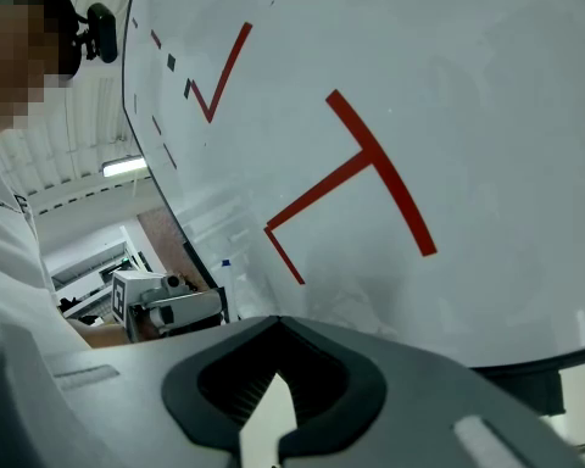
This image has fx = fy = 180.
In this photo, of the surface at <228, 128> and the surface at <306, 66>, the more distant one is the surface at <228, 128>.
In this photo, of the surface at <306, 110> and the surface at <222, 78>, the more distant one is the surface at <222, 78>.
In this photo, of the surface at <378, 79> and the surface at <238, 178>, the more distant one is the surface at <238, 178>.
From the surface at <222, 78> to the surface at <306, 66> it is 10.0 centimeters.
